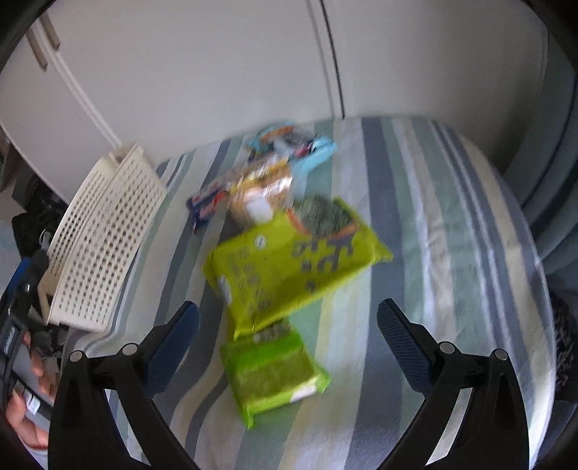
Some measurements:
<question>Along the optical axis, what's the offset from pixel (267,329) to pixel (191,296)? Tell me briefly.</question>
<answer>61 millimeters farther.</answer>
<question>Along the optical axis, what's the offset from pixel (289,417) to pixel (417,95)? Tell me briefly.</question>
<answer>115 millimeters farther.</answer>
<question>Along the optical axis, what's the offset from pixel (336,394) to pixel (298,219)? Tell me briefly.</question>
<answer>51 millimeters farther.</answer>
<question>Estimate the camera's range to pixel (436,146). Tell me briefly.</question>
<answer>I'd say 232 millimeters.</answer>
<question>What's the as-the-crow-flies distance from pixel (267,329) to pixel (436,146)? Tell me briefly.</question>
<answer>My estimate is 297 millimeters.</answer>
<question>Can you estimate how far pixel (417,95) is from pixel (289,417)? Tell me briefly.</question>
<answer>Around 420 millimeters.</answer>
